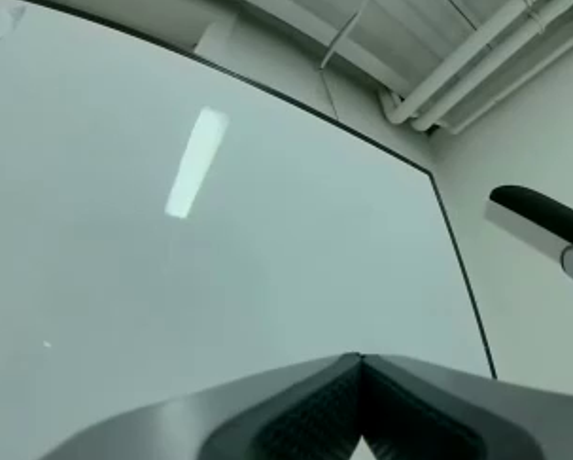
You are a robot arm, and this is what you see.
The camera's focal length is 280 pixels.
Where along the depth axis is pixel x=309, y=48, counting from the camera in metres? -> 1.48 metres
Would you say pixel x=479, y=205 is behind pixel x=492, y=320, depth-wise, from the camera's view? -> yes
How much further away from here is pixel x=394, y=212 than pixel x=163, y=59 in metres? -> 0.11 metres
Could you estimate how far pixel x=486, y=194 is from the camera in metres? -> 1.32 metres
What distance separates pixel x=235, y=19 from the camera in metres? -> 1.21 metres
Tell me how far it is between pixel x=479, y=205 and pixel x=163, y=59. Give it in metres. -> 1.58 metres
